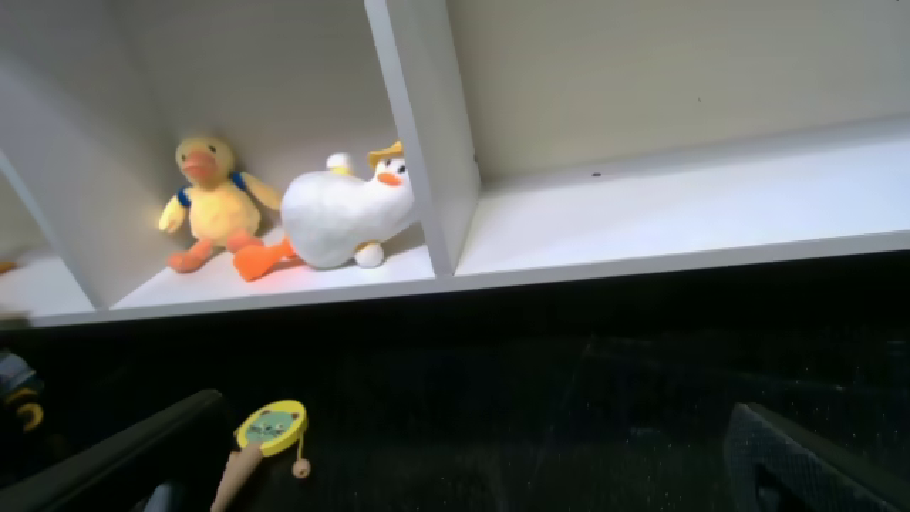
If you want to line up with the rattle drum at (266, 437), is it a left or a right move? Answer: left
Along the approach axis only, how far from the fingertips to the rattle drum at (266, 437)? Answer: ~12.2 cm
